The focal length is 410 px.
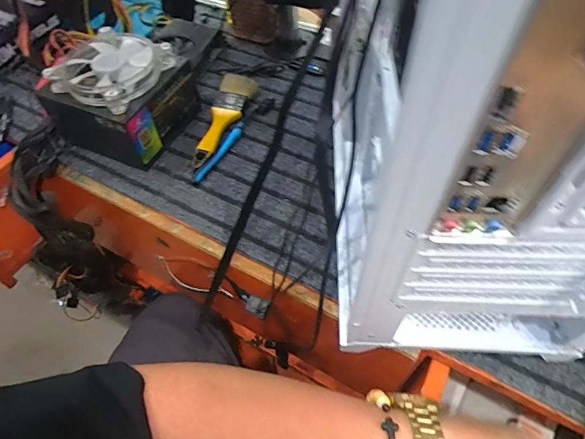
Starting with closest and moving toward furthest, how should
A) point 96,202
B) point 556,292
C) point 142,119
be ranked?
1. point 556,292
2. point 142,119
3. point 96,202

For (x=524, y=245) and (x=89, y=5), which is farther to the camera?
(x=89, y=5)

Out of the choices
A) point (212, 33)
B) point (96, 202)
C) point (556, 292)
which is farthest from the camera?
point (96, 202)

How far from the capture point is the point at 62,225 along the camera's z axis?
1.850ft

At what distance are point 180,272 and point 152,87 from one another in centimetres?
33.7

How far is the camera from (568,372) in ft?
1.300

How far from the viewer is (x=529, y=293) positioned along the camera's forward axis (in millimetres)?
282

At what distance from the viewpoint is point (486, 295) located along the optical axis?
0.944ft

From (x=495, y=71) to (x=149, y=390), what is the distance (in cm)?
30.1

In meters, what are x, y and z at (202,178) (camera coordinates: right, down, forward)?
(-0.120, -0.055, 0.534)

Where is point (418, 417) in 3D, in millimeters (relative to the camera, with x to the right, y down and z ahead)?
(90, 141, 298)

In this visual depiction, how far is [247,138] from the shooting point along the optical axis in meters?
0.586

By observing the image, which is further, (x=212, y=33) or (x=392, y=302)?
(x=212, y=33)

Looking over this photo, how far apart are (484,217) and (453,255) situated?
0.124ft

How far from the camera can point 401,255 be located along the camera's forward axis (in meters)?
0.247

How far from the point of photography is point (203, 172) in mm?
537

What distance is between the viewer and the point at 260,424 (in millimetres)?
297

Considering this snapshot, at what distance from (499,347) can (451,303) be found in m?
0.122

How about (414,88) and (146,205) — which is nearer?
(414,88)

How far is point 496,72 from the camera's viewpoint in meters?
0.144

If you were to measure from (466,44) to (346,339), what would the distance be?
0.985ft

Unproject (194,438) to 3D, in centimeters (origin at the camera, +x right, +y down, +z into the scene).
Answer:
(-7.0, 15.6, 29.0)

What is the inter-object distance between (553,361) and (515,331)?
0.050 metres
